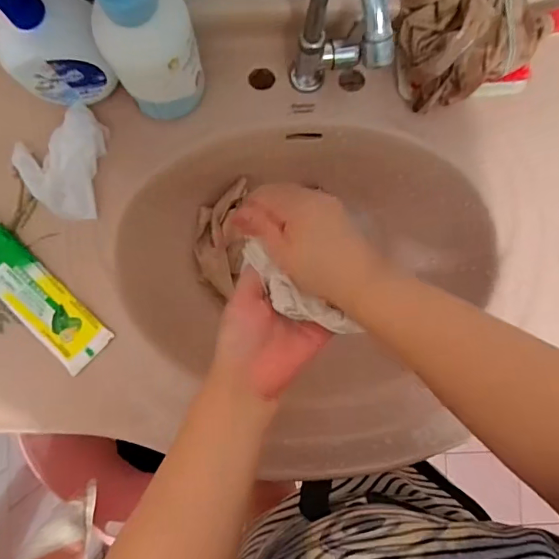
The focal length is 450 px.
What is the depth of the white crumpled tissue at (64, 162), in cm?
47.6
